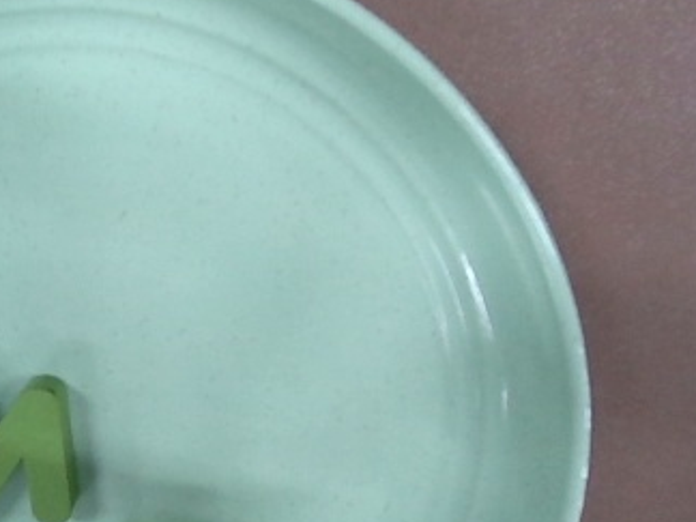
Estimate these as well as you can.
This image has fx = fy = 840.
depth order the spot at pixel (175, 1) vs the spot at pixel (452, 80) - farther: The spot at pixel (452, 80).
depth at the spot at pixel (78, 361): 17 centimeters.
range the spot at pixel (284, 190) to the spot at pixel (452, 80): 4 centimeters.
the spot at pixel (284, 190) observed depth: 17 centimeters.
Distance (the spot at pixel (78, 361), the spot at pixel (490, 26)): 11 centimeters.
the spot at pixel (462, 426) / the spot at pixel (175, 1) distance: 10 centimeters.
the spot at pixel (490, 26) depth from viewpoint: 17 centimeters.
